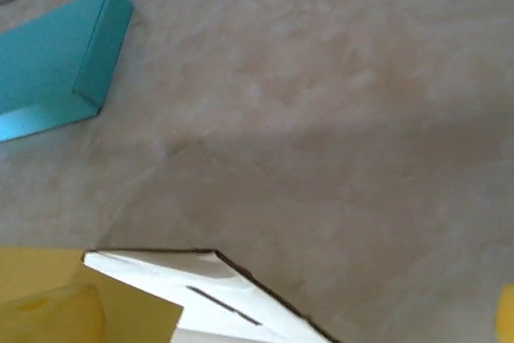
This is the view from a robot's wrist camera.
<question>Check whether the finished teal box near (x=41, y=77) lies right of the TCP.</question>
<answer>No</answer>
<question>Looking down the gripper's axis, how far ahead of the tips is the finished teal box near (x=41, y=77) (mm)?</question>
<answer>306 millimeters</answer>
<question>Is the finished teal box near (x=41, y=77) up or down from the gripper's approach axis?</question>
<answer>Down</answer>
